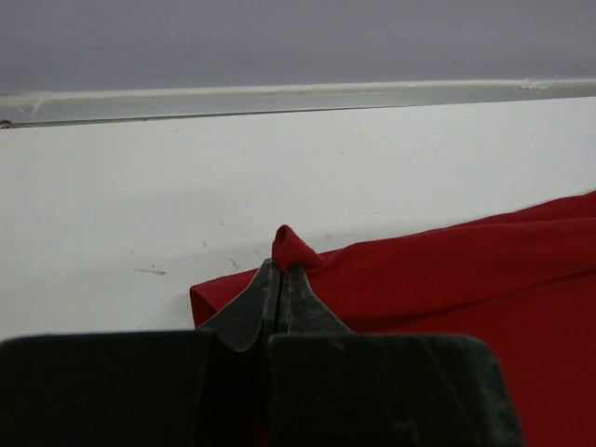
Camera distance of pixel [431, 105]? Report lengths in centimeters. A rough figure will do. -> 40 cm
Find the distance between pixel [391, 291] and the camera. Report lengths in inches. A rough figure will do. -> 8 in
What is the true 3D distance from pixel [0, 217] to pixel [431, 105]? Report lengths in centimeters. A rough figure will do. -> 40 cm
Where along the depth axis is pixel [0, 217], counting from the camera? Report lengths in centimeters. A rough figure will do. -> 24 cm
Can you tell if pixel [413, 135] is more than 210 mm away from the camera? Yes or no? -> yes
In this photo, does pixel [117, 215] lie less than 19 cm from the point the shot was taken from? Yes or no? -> no
